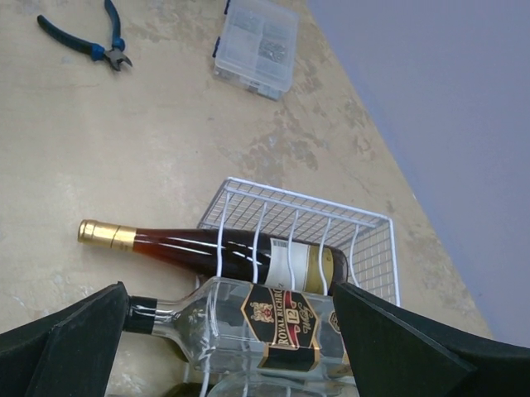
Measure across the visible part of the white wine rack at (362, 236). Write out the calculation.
Real span ≈ 23.9 cm
Edge pixels: (198, 222), (395, 254)
Apparent span = √((395 - 198)² + (254 - 222)²) = 200 px
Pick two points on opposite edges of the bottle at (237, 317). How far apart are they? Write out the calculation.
Real span ≈ 7.1 cm
Edge pixels: (235, 371), (240, 281)
Apparent span = √((240 - 235)² + (371 - 281)²) = 90 px
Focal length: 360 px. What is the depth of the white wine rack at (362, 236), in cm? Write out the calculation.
Depth = focal length · real span / apparent span = 360 · 23.9 / 200 = 43.0 cm
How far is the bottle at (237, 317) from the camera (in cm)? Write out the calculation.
Depth = focal length · real span / apparent span = 360 · 7.1 / 90 = 28.4 cm
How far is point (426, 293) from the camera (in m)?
0.58
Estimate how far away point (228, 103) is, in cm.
60.5
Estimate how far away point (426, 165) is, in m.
0.64
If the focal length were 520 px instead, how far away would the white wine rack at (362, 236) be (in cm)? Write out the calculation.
Depth = focal length · real span / apparent span = 520 · 23.9 / 200 = 62.1 cm
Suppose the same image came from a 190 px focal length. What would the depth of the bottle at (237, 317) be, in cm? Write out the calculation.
Depth = focal length · real span / apparent span = 190 · 7.1 / 90 = 15.0 cm
